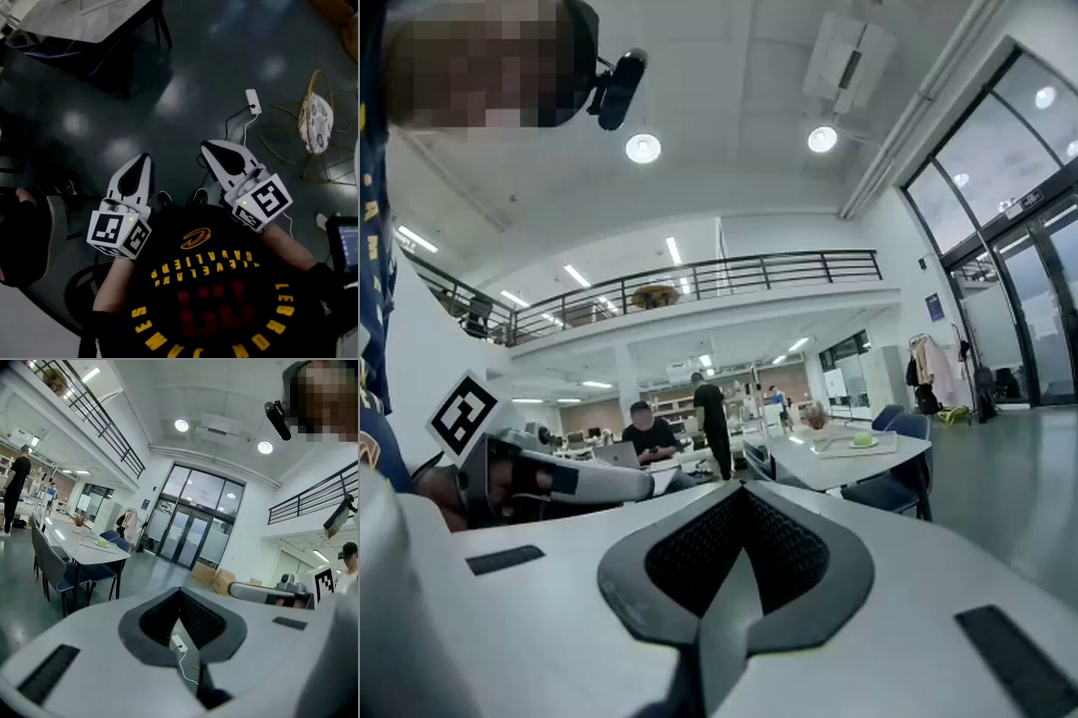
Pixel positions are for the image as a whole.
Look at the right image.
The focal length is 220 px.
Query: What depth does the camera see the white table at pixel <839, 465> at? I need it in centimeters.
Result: 85.3 centimeters
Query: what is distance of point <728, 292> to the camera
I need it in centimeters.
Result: 412.0 centimeters
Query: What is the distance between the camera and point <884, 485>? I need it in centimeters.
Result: 99.8 centimeters
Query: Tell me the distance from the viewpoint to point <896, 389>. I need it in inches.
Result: 150.4 inches
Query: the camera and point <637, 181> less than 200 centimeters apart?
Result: no
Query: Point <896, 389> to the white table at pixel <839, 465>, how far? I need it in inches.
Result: 168.8 inches
